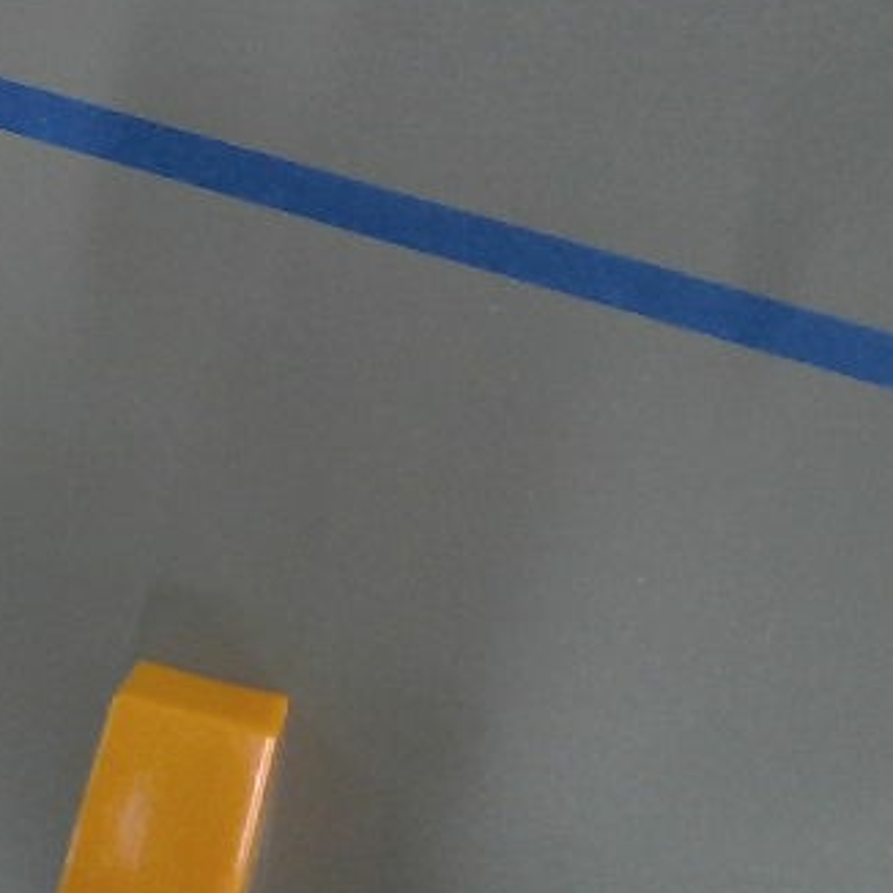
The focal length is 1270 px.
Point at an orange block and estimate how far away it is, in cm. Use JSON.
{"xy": [160, 858], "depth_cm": 22.4}
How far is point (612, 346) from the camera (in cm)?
24.1
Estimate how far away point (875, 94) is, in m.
0.234
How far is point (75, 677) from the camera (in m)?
0.253
